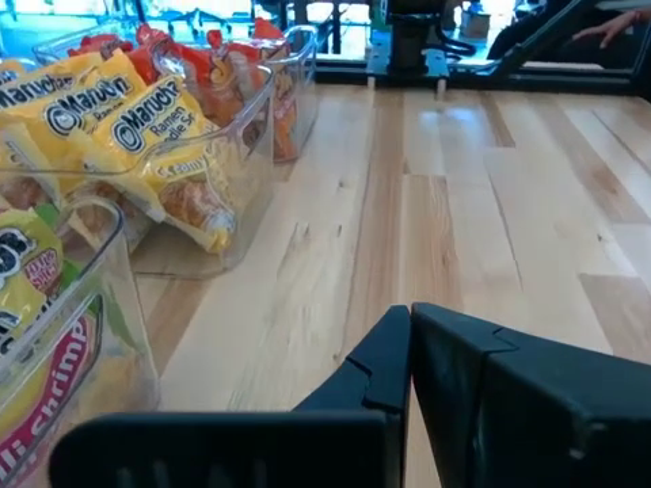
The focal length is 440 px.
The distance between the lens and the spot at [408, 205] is 396 mm.
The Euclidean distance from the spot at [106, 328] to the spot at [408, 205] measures 274 mm.
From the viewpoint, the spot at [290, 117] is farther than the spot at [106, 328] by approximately 267 mm.
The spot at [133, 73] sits 380 mm from the camera.
